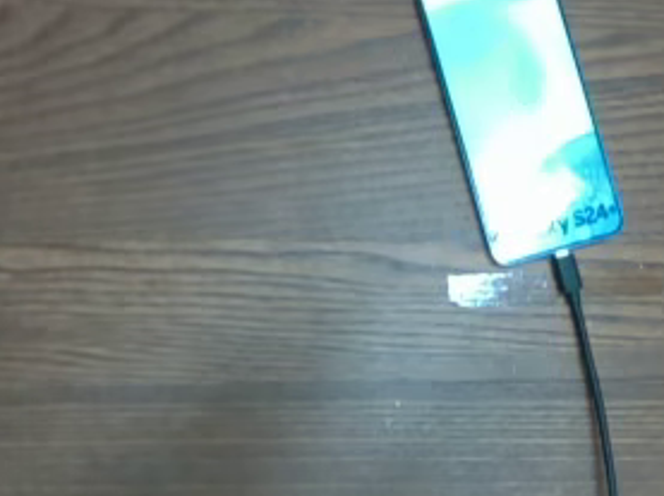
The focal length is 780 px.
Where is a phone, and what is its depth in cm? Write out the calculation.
Location: (497, 32)
Opposite edges: (455, 127), (584, 90)
Span in the image = sqrt((584 - 455)^2 + (127 - 90)^2) = 134 px
Real span: about 7.3 cm
Distance = focal length * real span / span in the image = 780 * 7.3 / 134 = 42.5 cm
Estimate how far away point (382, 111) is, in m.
0.41
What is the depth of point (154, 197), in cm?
39.4
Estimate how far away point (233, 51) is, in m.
0.40
